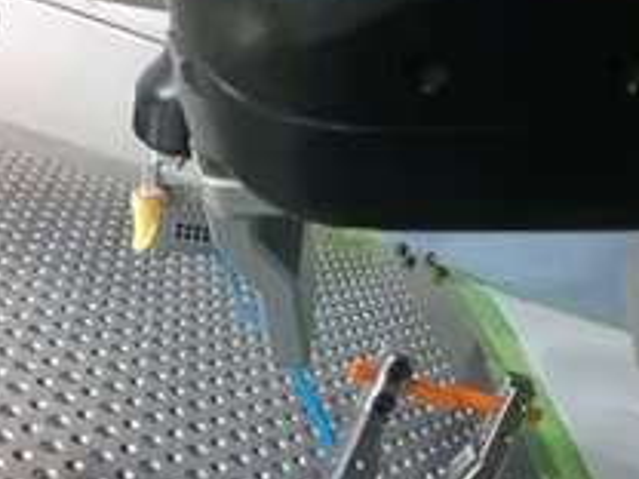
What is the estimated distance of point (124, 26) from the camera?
3.875 ft

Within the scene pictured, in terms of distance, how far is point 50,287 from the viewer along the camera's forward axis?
1.741ft

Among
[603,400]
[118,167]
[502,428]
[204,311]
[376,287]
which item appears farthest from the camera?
[118,167]

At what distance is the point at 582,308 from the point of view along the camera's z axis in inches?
36.79

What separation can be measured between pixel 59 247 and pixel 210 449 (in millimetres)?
212

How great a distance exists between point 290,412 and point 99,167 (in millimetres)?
348

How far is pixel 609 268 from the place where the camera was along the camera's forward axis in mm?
1018

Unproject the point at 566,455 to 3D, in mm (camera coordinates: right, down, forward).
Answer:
(150, 132, 551)

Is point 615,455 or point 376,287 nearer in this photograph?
point 615,455

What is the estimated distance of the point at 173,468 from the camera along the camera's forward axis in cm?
40.5

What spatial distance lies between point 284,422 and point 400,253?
0.374m

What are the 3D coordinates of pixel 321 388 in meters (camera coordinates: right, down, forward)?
(0.001, 0.084, 0.525)

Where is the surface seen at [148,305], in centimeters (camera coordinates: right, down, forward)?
(-9.8, 3.9, 55.0)

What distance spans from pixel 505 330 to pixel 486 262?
0.756 ft

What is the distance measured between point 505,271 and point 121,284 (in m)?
0.505

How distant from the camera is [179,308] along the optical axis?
564mm

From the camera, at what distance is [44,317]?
0.495 metres

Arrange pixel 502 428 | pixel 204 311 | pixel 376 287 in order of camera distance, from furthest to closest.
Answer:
pixel 376 287 > pixel 204 311 > pixel 502 428

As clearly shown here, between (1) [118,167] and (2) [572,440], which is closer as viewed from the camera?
(2) [572,440]

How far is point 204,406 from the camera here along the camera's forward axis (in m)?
0.463

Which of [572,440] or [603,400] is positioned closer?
[572,440]

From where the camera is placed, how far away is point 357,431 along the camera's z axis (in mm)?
170

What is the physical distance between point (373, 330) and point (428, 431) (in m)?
0.129
